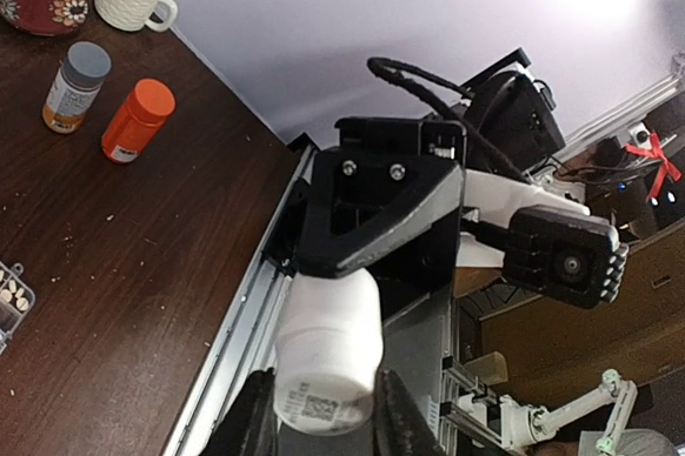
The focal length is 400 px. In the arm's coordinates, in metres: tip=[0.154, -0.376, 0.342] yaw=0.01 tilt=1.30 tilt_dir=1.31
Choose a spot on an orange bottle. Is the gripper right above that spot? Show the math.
Orange bottle: pixel (147, 106)
Where the gripper would land: (324, 391)
Offset right in the picture ≈ -0.053 m
Offset up in the picture ≈ 0.305 m
Picture right, in the arm's axes = (cos(yaw), sin(yaw)) = (cos(0.01), sin(0.01)) = (1.000, 0.010)
Picture up, in the arm's axes = (-sin(yaw), cos(yaw)) = (-0.010, 1.000)
Move = offset right · picture right + offset up · picture up = -0.053 · (1.000, 0.010) + 0.305 · (-0.010, 1.000) = (-0.056, 0.304) m
Goal = tip + move = (0.154, -0.376) + (-0.056, 0.304) = (0.098, -0.072) m
Distance to move = √((-0.056)² + 0.304²) = 0.309 m
Lined up (within 0.02 m)? 0.309 ≥ 0.02, so no
